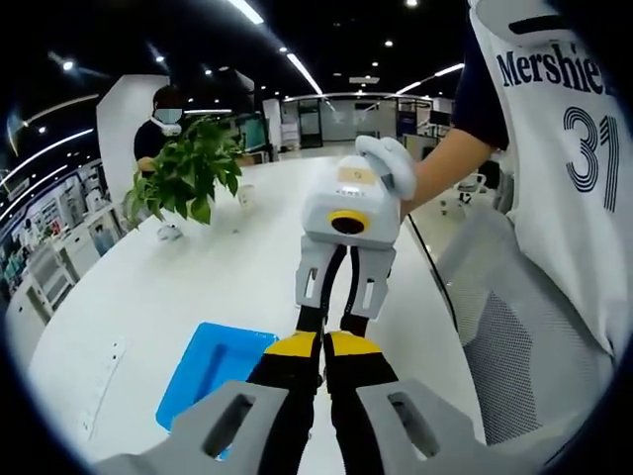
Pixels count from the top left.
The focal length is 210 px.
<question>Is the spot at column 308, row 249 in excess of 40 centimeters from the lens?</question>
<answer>No.</answer>
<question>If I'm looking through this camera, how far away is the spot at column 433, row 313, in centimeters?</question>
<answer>28.8 centimeters, roughly.</answer>
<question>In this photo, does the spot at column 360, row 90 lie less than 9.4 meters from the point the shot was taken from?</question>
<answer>Yes.</answer>
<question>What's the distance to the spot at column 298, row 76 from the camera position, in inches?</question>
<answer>Its depth is about 166.1 inches.</answer>
